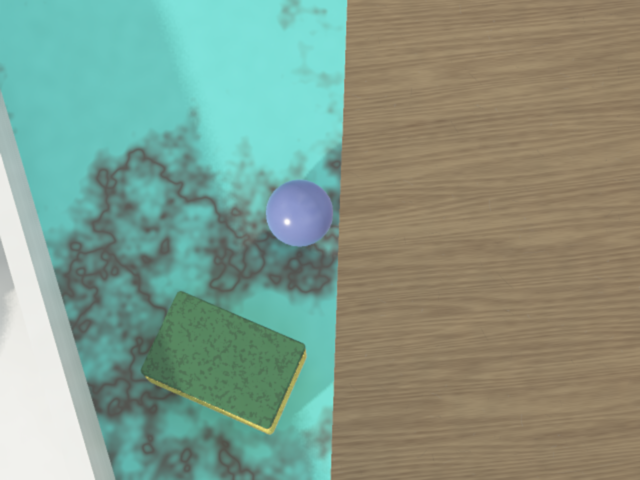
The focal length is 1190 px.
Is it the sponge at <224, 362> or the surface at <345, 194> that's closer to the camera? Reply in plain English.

Between the sponge at <224, 362> and the surface at <345, 194>, the one that comes first in depth is the sponge at <224, 362>.

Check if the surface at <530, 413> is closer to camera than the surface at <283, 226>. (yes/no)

No.

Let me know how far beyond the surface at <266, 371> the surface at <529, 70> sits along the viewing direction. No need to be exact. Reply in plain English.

Relative to the surface at <266, 371>, the surface at <529, 70> is further back by 96 centimeters.

